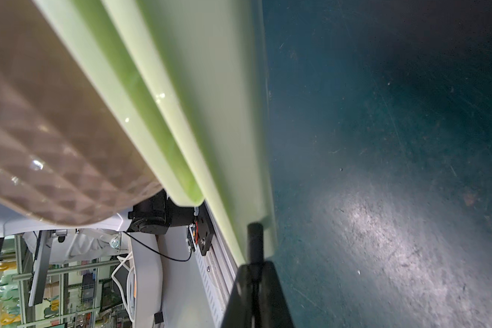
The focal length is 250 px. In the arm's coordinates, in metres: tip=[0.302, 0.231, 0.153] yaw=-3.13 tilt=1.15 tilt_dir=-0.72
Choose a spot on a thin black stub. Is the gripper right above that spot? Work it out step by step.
Thin black stub: at (255, 240)
Going straight down, the gripper lands at: (436, 245)
Gap right in the picture ≈ 0.005 m (measured parallel to the ground, though from here the point appears left of the landing spot)
Gap up in the picture ≈ 0.015 m
Picture right, in the arm's axes = (cos(yaw), sin(yaw)) = (cos(-3.13), sin(-3.13)) = (-1.000, -0.012)
Picture up, in the arm's axes = (-sin(yaw), cos(yaw)) = (0.012, -1.000)
Move = gap right × picture right + gap up × picture up = 0.005 × (-1.000, -0.012) + 0.015 × (0.012, -1.000) = (-0.005, -0.015) m
Goal = tip + move = (0.302, 0.231) + (-0.005, -0.015) = (0.297, 0.216) m
Length of the move = √((-0.005)² + (-0.015)²) = 0.016 m
Lined up (within 0.02 m)? 0.016 < 0.02, so yes
